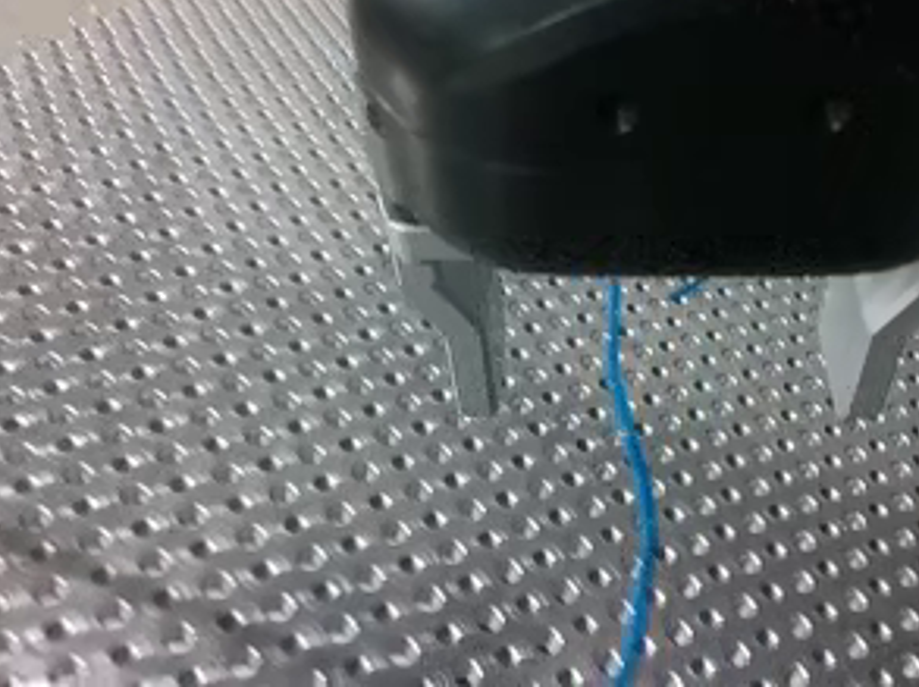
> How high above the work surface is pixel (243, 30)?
Approx. 0.0 cm
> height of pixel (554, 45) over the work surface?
Approx. 23.1 cm
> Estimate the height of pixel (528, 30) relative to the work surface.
Approx. 23.2 cm
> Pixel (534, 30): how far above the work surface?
Approx. 23.2 cm
